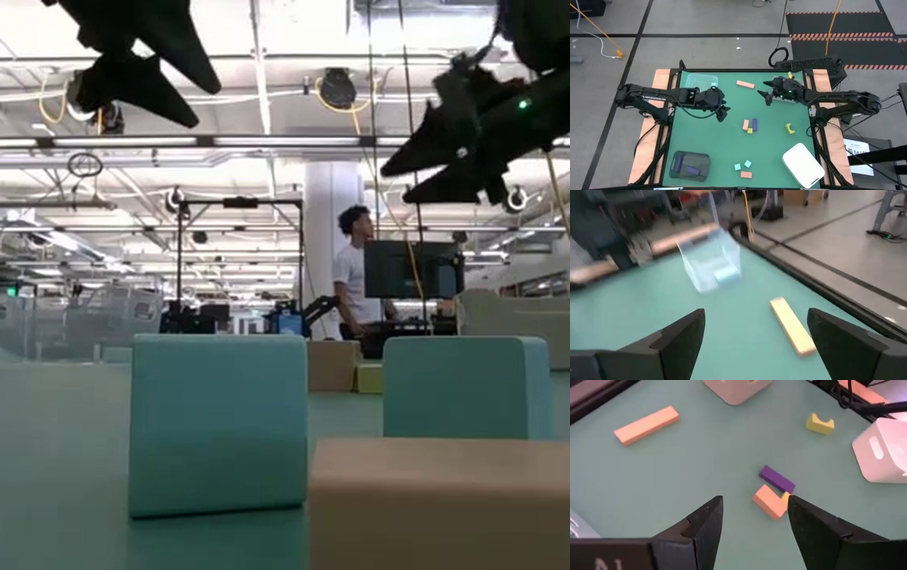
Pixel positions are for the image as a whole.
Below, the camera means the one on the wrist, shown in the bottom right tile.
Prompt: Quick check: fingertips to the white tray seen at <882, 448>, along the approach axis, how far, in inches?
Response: Roughly 10.8 in.

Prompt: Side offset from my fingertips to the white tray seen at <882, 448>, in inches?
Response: 11.9 in to the right to line up with the white tray seen at <882, 448>.

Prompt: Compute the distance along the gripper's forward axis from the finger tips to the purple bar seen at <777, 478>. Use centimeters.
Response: Estimated 23.0 cm.

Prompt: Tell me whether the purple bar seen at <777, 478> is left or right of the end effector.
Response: From what I can see, right.

